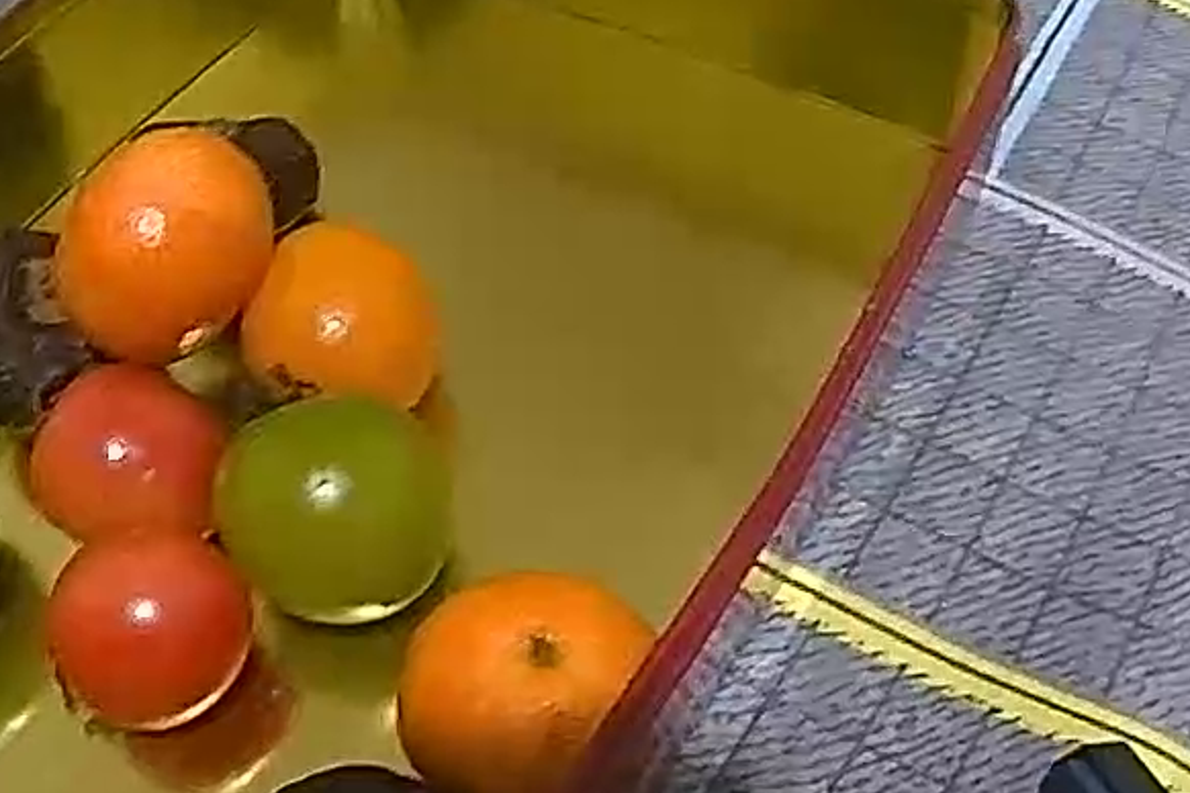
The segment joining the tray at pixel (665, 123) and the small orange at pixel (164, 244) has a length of 12.4 centimetres.
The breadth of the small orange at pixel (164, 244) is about 3.9 centimetres.
